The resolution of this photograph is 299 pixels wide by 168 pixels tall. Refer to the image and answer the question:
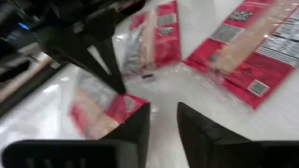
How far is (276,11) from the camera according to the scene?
16.8 cm

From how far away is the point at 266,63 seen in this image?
147 millimetres

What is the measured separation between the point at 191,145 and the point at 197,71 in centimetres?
13.0

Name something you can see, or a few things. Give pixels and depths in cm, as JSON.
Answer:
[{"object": "wide printed-side packet", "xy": [261, 51], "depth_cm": 15.4}]

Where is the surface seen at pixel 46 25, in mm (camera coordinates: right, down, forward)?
(-90, -52, 128)

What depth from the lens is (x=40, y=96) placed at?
1.220 feet

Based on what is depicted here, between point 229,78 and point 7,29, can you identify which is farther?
point 7,29

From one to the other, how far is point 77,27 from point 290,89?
0.674ft

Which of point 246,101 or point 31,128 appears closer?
point 246,101

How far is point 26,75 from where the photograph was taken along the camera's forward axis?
463 mm

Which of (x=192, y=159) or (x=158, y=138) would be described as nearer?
(x=192, y=159)

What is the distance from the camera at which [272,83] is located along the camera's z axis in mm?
138

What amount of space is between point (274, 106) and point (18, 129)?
0.465 metres

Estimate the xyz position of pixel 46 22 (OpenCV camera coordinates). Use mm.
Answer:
(-89, -54, 128)

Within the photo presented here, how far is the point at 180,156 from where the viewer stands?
15.3cm

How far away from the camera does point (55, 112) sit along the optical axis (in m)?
0.302

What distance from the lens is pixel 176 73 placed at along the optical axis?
211mm

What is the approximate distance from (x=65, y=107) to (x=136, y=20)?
0.753 ft
